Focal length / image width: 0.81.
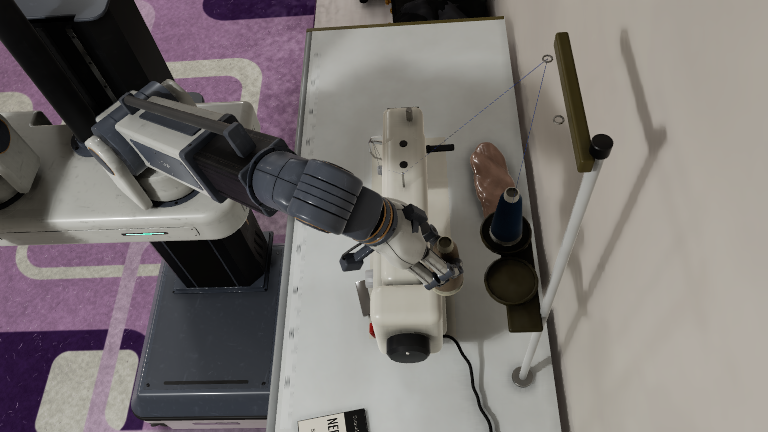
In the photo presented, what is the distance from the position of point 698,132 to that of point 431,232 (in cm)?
37.1

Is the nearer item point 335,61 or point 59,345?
point 335,61

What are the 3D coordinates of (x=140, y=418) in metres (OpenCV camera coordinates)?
(-0.704, 0.586, 1.808)

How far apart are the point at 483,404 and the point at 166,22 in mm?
2518

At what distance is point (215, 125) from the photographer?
740 mm

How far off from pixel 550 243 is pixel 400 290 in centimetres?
40.4

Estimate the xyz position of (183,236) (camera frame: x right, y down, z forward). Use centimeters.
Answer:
(-37.0, 3.8, 115.2)

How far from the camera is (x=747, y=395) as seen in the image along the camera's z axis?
0.490m

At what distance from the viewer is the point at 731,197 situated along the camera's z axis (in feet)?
1.649

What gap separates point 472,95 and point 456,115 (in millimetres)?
77

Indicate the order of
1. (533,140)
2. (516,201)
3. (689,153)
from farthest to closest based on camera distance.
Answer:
(533,140)
(516,201)
(689,153)

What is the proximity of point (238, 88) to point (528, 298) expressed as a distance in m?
2.085

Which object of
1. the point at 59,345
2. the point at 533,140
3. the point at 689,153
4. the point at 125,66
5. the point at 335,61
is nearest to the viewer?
the point at 689,153

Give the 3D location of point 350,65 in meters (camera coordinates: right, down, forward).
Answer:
(-0.090, -0.403, 1.675)

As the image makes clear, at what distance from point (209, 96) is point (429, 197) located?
5.248 ft

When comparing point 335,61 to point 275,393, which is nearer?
point 275,393

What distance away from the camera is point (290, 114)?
8.546ft

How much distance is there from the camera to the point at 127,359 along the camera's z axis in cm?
210.0

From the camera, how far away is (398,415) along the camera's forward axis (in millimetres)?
1186

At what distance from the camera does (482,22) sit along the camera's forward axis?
1717mm

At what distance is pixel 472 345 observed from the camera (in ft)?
4.082

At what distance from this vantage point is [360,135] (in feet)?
5.076
